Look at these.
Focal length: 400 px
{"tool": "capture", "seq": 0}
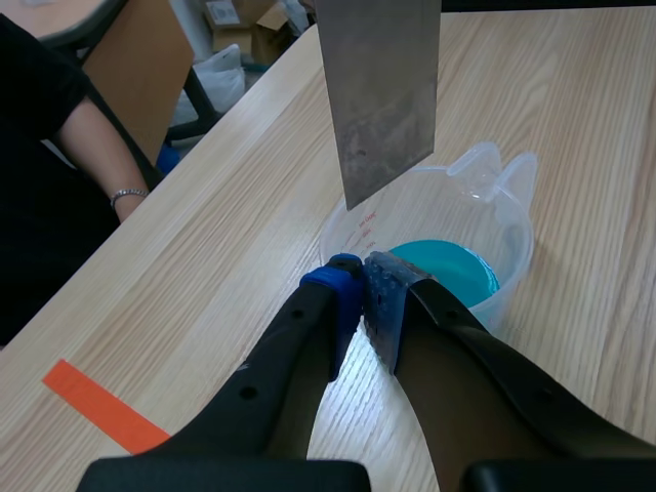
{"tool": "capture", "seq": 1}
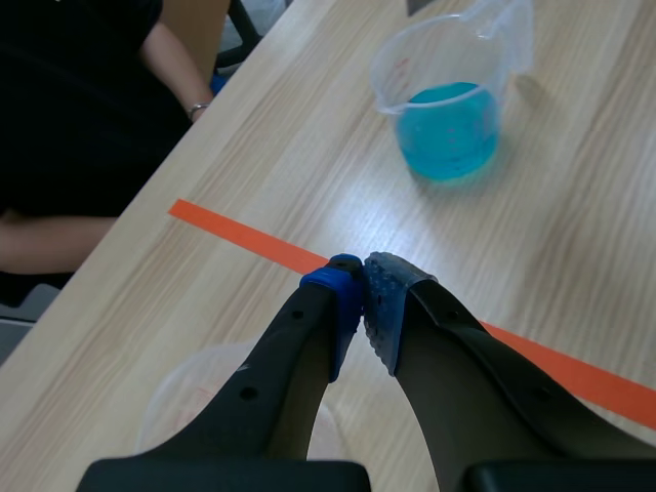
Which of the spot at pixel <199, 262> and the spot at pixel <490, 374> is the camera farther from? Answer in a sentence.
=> Of the spot at pixel <199, 262> and the spot at pixel <490, 374>, the one with the larger depth is the spot at pixel <199, 262>.
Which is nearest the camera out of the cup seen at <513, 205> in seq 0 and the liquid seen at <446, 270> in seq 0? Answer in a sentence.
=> In the comparison between the cup seen at <513, 205> in seq 0 and the liquid seen at <446, 270> in seq 0, the closer to the camera is the cup.
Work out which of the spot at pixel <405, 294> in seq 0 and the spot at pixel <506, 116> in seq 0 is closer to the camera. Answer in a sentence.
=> When the spot at pixel <405, 294> in seq 0 and the spot at pixel <506, 116> in seq 0 are compared by distance to the camera, the closer is the spot at pixel <405, 294> in seq 0.
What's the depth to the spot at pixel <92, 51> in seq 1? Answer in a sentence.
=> The estimated depth of the spot at pixel <92, 51> in seq 1 from the camera is 0.553 metres.
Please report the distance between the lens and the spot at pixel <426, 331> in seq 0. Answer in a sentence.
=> The camera is separated from the spot at pixel <426, 331> in seq 0 by 0.090 metres.
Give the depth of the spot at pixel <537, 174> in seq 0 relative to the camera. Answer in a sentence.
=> The depth of the spot at pixel <537, 174> in seq 0 is 0.300 metres.
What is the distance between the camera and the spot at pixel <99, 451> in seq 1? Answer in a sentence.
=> The spot at pixel <99, 451> in seq 1 appears at a camera distance of 0.310 metres.
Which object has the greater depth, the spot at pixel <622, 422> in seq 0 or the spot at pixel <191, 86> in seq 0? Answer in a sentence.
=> Comparing how far the spot at pixel <622, 422> in seq 0 and the spot at pixel <191, 86> in seq 0 are from the camera, the farther is the spot at pixel <191, 86> in seq 0.
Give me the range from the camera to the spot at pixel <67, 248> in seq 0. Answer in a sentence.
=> The distance between the camera and the spot at pixel <67, 248> in seq 0 comes out to 0.499 metres.
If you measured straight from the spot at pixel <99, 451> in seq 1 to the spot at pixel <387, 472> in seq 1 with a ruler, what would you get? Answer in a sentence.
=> The straight-line distance between the spot at pixel <99, 451> in seq 1 and the spot at pixel <387, 472> in seq 1 is 0.227 metres.
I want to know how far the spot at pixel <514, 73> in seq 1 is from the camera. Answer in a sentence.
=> Along the camera's viewing axis, the spot at pixel <514, 73> in seq 1 is 0.347 metres out.
